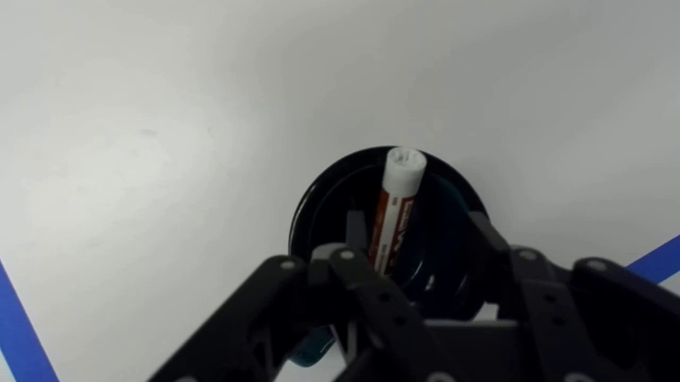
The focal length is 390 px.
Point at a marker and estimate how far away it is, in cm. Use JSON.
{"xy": [392, 217], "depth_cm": 19.7}
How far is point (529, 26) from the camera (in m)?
0.300
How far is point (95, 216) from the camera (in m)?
0.267
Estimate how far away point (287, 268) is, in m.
0.116
